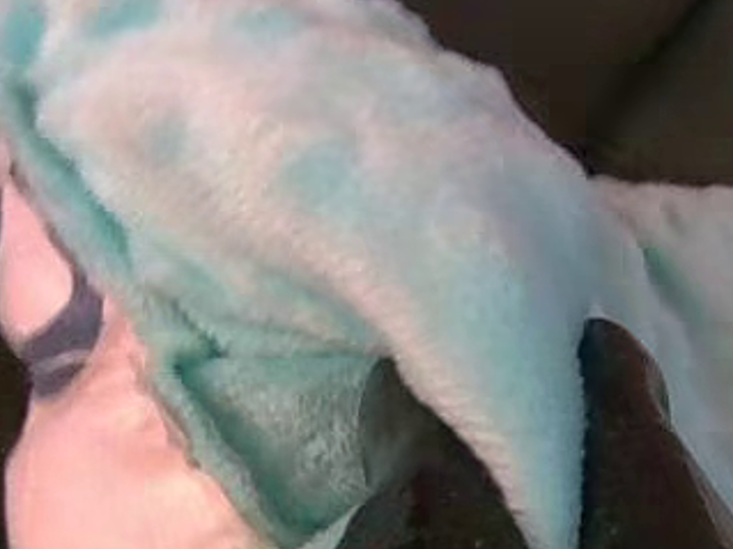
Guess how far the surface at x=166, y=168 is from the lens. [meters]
0.11 m from the camera.

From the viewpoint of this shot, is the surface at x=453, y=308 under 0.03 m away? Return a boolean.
false

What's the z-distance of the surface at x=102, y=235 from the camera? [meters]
Somewhere near 0.12 m.

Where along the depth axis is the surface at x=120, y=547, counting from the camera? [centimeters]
Somewhere near 11 cm.

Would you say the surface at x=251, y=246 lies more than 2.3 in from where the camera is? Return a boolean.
true

